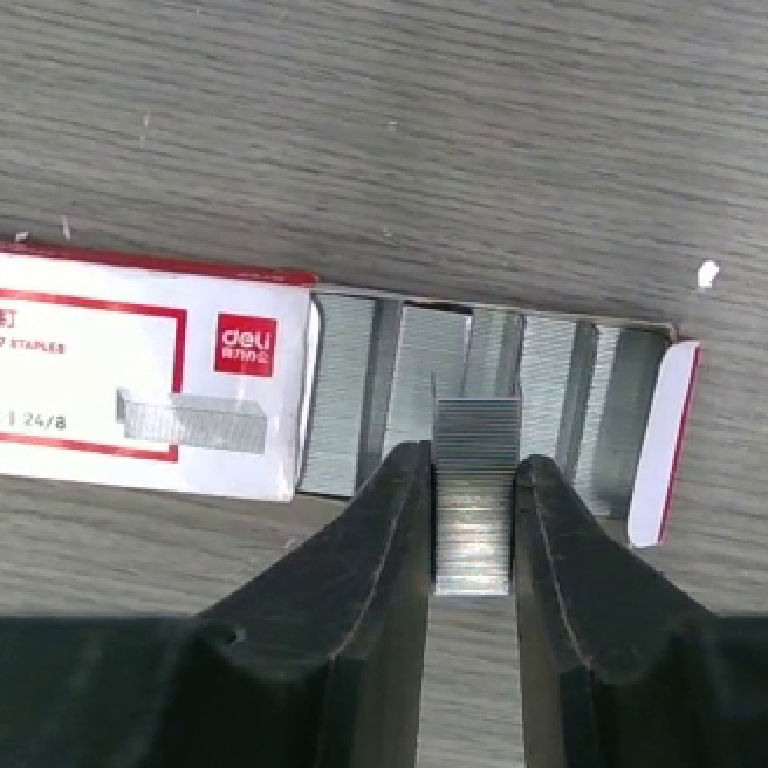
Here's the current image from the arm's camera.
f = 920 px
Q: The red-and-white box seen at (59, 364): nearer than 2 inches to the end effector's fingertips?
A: no
